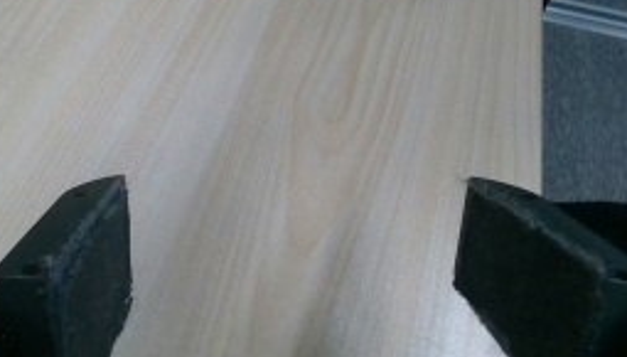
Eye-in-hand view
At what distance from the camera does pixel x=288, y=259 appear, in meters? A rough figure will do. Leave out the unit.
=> 0.16
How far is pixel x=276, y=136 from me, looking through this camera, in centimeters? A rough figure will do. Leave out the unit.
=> 18
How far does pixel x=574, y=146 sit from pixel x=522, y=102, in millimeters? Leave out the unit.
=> 1008
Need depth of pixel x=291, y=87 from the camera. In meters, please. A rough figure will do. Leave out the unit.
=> 0.20
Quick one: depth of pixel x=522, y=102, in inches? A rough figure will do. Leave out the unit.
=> 8
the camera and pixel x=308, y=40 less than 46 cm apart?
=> Yes
